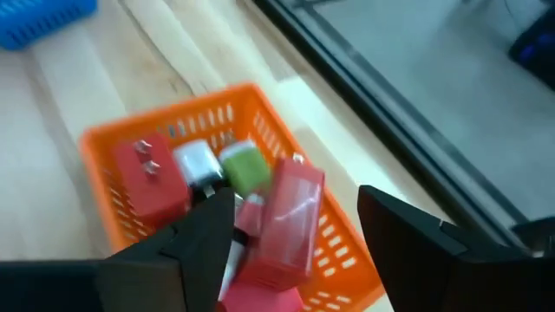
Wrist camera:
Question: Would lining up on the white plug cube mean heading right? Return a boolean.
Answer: False

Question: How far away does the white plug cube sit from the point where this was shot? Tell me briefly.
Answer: Depth: 0.175 m.

